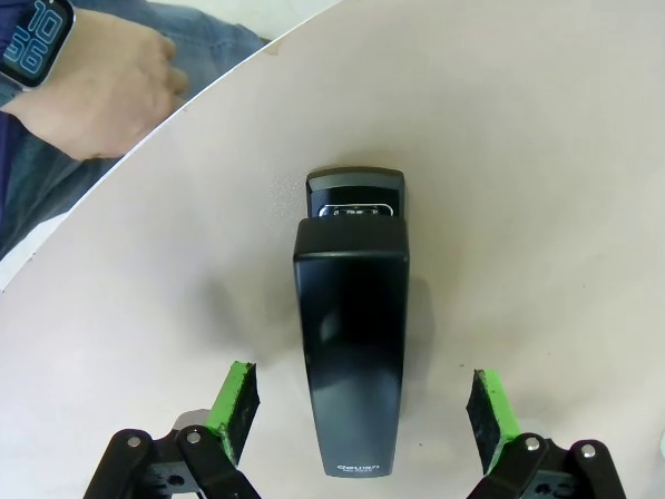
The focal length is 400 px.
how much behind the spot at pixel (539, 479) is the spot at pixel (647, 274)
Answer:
5.8 centimetres.
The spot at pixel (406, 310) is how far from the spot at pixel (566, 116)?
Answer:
9.2 centimetres.
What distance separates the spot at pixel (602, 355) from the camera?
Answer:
15.7 centimetres.
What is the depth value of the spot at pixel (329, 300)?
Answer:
10.2 centimetres.
